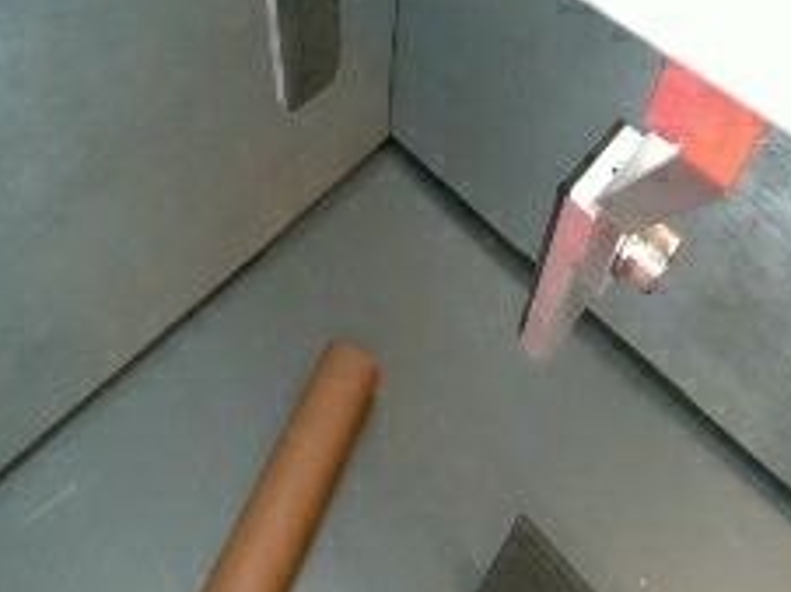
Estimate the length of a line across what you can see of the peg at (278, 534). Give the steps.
True span ≈ 3.4 cm
Edge pixels: (242, 516), (307, 549)
Span in the image = √((307 - 242)² + (549 - 516)²) = 73 px
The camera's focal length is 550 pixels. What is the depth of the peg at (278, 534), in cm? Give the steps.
Depth = focal length × true span / span in the image = 550 × 3.4 / 73 = 25.6 cm
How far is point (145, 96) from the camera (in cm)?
32.1
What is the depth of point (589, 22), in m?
0.342
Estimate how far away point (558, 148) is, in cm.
35.0
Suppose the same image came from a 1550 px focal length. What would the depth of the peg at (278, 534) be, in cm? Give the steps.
Depth = focal length × true span / span in the image = 1550 × 3.4 / 73 = 72.2 cm
